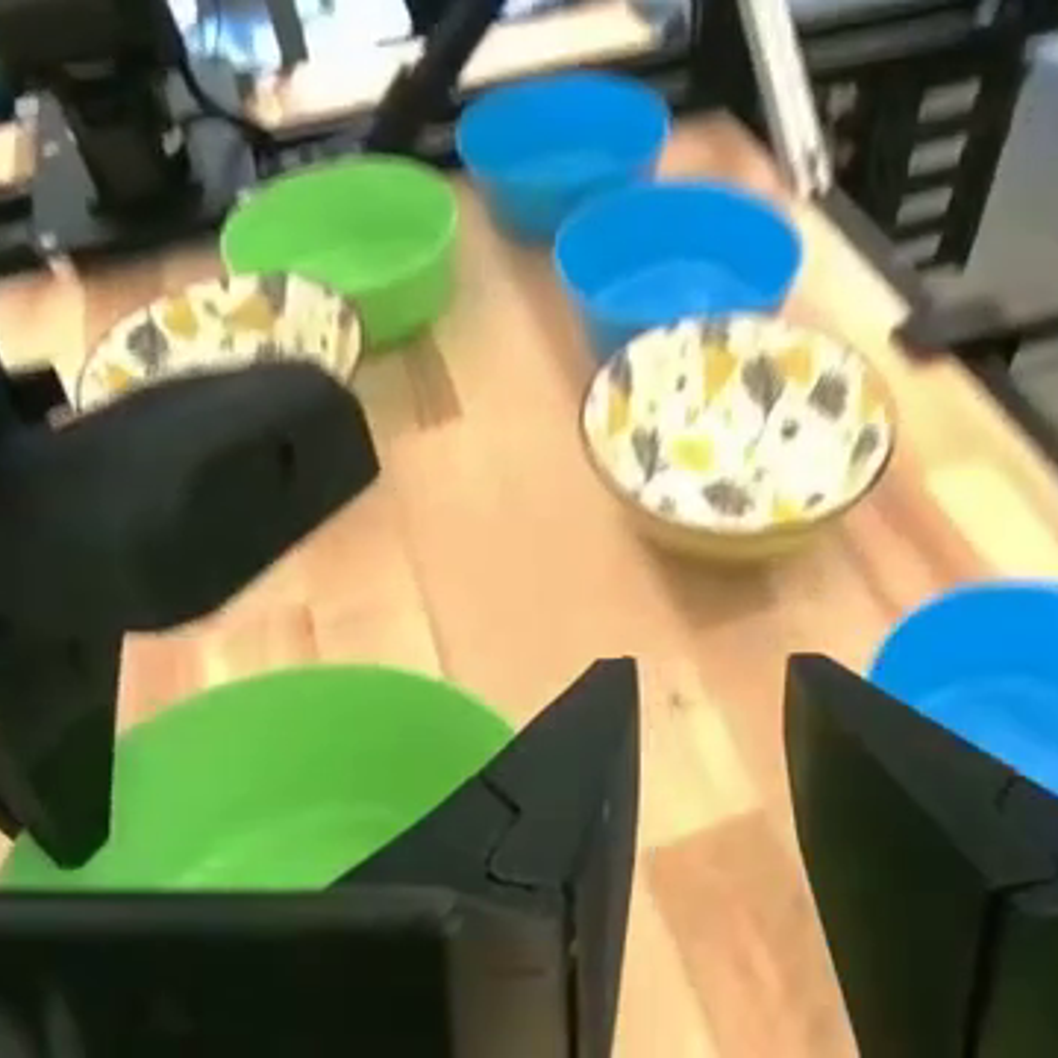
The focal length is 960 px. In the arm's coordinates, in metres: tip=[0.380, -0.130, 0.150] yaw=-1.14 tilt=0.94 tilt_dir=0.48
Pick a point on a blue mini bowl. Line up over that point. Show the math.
Blue mini bowl: pixel (1033, 665)
Spot straight below the gripper: (724, 999)
Offset right in the picture: about 0.120 m
Offset up in the picture: about 0.110 m
Picture right, in the arm's axes = (cos(yaw), sin(yaw)) = (cos(-1.14), sin(-1.14)) = (0.418, -0.909)
Picture up, in the arm's axes = (-sin(yaw), cos(yaw)) = (0.909, 0.418)
Move = offset right * picture right + offset up * picture up = 0.120 * (0.418, -0.909) + 0.110 * (0.909, 0.418) = (0.150, -0.063) m
Target = tip + move = (0.380, -0.130) + (0.150, -0.063) = (0.530, -0.193) m
Distance to move = sqrt(0.150^2 + (-0.063)^2) = 0.163 m
Already lined up (within 0.02 m)? 0.163 >= 0.02, so no
